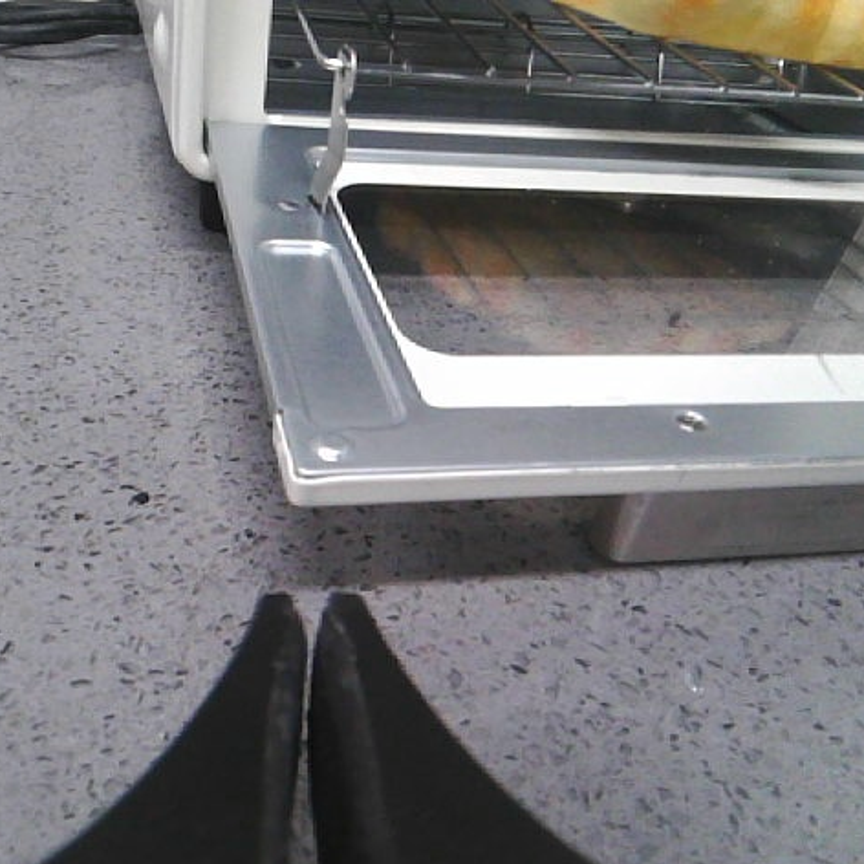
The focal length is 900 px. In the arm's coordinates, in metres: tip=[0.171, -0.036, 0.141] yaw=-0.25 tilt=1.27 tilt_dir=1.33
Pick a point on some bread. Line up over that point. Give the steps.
Bread: pixel (822, 32)
Going straight down, the gripper lands at: (306, 836)
Offset right in the picture ~ 0.152 m
Offset up in the picture ~ 0.211 m
Picture right, in the arm's axes = (cos(yaw), sin(yaw)) = (cos(-0.25), sin(-0.25)) = (0.969, -0.247)
Picture up, in the arm's axes = (-sin(yaw), cos(yaw)) = (0.247, 0.969)
Move = offset right * picture right + offset up * picture up = 0.152 * (0.969, -0.247) + 0.211 * (0.247, 0.969) = (0.199, 0.167) m
New position = tip + move = (0.171, -0.036) + (0.199, 0.167) = (0.370, 0.131) m
Distance to move = sqrt(0.199**2 + 0.167**2) = 0.260 m
Lined up to begin with (within 0.02 m)? 0.260 >= 0.02, so no
